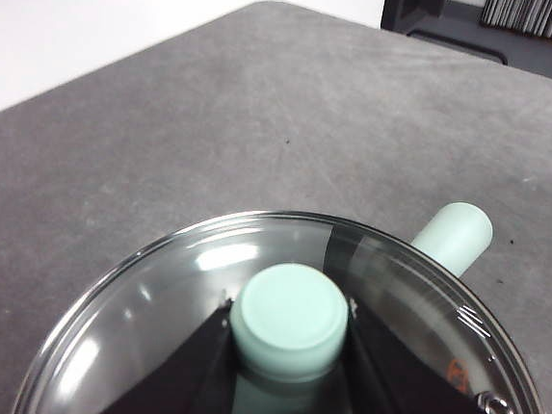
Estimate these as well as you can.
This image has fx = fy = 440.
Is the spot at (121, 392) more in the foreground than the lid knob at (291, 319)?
No
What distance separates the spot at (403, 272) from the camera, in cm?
~18.0 centimeters
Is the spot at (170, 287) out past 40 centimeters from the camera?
No
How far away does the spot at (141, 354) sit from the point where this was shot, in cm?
~16.6 centimeters
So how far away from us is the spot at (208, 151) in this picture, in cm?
~46.1 centimeters
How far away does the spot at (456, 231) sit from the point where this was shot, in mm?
~237 millimeters
